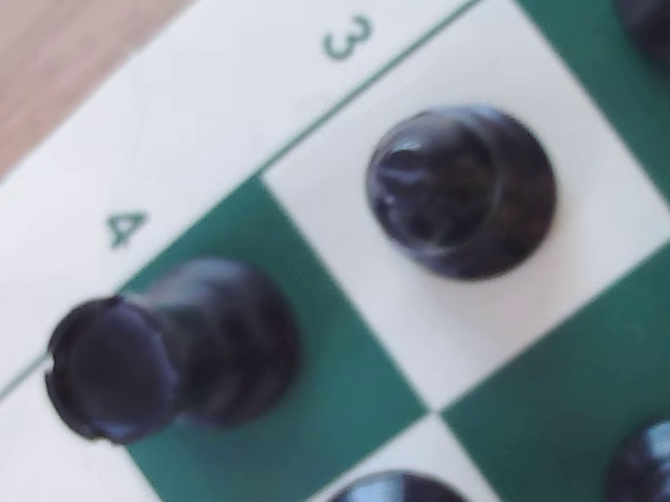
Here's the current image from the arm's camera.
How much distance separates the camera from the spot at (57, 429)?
~15.6cm
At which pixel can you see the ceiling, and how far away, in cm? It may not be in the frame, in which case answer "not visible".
not visible
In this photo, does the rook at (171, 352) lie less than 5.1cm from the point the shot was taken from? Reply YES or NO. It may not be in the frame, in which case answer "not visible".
NO
